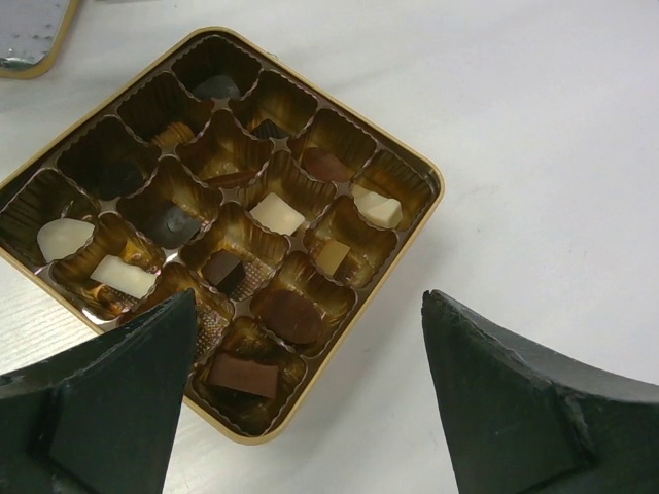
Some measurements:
- Picture-wise, does getting the small shiny dimpled tray at (222, 189) to the chocolate at (237, 375) require moving it down or up?
- down
- Does the small shiny dimpled tray at (222, 189) lie to the left of the claw here? Return a boolean.
- true
- which way sideways does the chocolate at (237, 375) need to go in the picture to line up with the gripper?
- right
